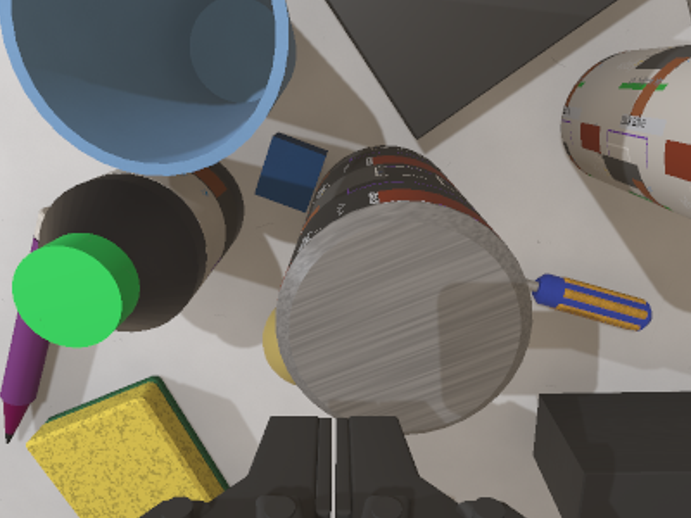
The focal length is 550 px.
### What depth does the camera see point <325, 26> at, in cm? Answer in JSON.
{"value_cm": 22.8}

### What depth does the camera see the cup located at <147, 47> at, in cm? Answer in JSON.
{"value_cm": 19.2}

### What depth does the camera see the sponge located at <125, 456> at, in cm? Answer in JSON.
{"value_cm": 26.9}

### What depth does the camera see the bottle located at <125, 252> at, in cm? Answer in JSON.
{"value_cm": 15.8}

